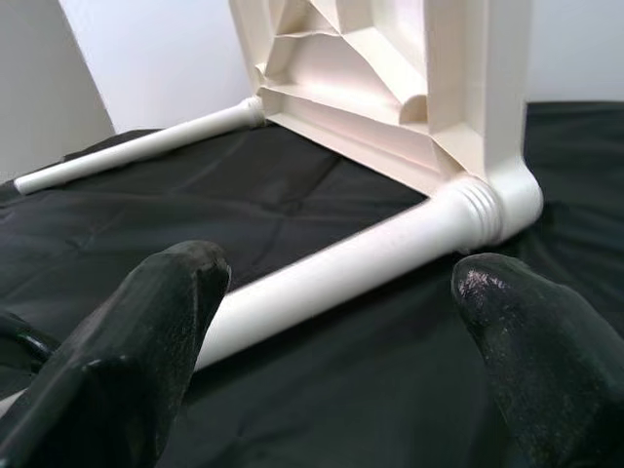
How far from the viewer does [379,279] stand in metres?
0.220

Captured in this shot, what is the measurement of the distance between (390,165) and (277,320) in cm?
19.6

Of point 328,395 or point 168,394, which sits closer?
point 168,394

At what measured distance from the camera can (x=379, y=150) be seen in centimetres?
36.9

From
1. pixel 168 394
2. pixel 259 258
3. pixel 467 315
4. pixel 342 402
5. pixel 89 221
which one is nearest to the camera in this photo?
pixel 168 394

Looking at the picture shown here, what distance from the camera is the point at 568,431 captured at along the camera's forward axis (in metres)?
0.063

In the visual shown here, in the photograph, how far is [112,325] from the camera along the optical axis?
2.43 inches

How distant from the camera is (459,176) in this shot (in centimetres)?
25.8

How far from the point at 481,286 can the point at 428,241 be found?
0.459ft

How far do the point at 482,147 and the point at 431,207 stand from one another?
47 millimetres

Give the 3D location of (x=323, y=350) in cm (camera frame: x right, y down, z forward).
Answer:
(0.7, 6.5, 20.9)

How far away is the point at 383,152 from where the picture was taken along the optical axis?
1.190 ft

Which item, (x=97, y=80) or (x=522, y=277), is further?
(x=97, y=80)

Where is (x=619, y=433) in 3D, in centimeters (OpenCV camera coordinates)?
(4.4, 2.9, 5.6)

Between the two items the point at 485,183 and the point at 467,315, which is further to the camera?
the point at 485,183

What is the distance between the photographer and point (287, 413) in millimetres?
182

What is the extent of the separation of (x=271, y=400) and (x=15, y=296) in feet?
0.823

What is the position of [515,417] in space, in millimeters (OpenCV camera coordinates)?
(40, 37, 76)

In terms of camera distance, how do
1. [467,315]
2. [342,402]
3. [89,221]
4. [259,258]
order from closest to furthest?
[467,315] → [342,402] → [259,258] → [89,221]

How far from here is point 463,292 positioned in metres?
0.096

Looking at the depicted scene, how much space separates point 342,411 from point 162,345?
0.133 metres

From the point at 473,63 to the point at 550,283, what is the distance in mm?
192

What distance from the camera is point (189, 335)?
77 millimetres
